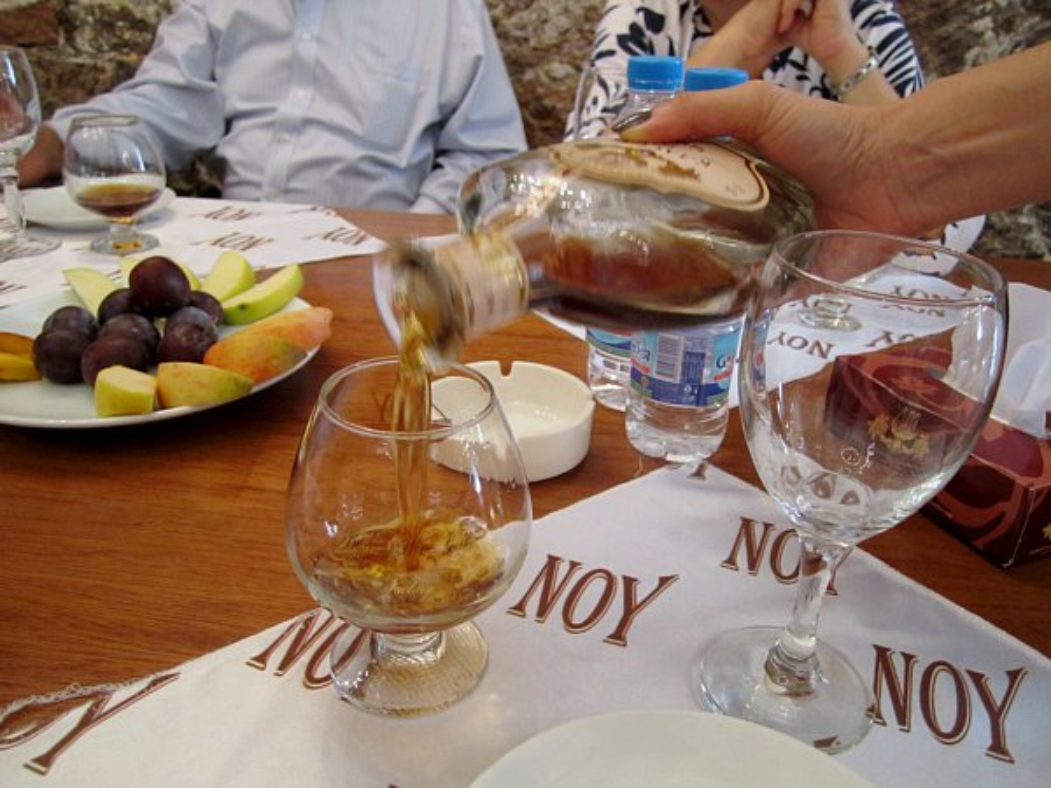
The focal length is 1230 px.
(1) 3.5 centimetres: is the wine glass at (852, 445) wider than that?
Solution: Yes
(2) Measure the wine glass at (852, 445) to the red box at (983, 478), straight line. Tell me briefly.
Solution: Straight line: 11.0 centimetres.
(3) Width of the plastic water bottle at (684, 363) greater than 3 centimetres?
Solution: Yes
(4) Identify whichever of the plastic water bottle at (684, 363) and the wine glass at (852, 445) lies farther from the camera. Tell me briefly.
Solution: The plastic water bottle.
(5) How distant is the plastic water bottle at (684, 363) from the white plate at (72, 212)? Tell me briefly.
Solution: About 57.9 centimetres, straight-line.
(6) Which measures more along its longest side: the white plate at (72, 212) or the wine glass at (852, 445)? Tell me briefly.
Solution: In real life, the wine glass.
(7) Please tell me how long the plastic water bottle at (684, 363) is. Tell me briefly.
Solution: Roughly 20.8 centimetres.
